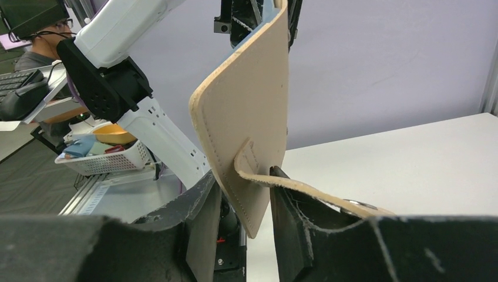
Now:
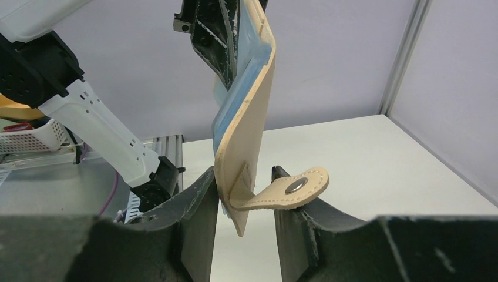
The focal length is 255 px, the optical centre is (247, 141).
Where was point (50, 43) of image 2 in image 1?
[127, 67]
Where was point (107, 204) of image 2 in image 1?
hidden
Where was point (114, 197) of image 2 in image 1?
hidden
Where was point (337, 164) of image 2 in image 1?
[424, 174]
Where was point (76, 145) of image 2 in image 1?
[156, 163]
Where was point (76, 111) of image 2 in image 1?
[144, 123]
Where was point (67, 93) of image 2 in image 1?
[137, 108]
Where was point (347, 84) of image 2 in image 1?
[430, 81]
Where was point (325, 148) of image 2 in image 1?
[407, 156]
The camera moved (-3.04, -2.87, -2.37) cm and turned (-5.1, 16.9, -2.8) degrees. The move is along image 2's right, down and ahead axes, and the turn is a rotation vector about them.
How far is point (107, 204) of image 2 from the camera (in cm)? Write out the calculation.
In image 1: hidden, so can't triangulate
Estimated depth ~ 59.9 cm
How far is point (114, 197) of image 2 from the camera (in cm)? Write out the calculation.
In image 1: hidden, so can't triangulate
Estimated depth ~ 62.0 cm
